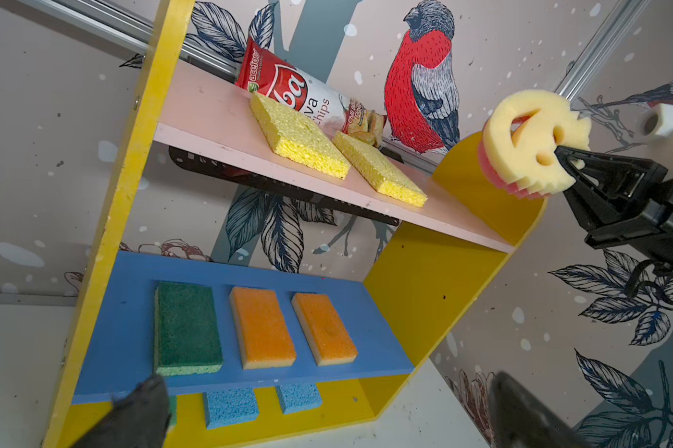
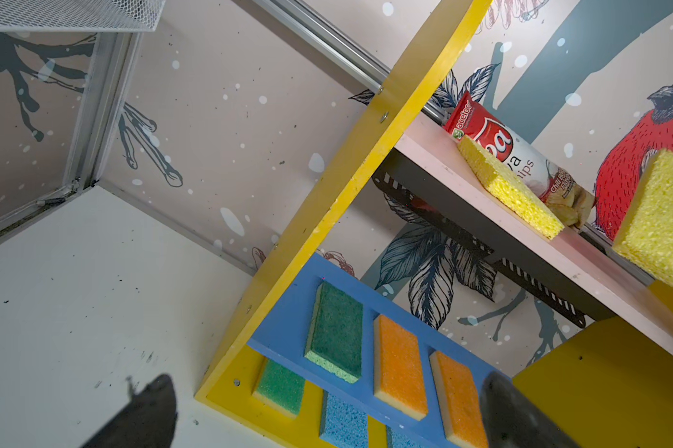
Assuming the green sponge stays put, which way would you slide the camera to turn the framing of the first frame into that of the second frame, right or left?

left

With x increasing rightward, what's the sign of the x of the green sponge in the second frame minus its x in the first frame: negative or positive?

positive

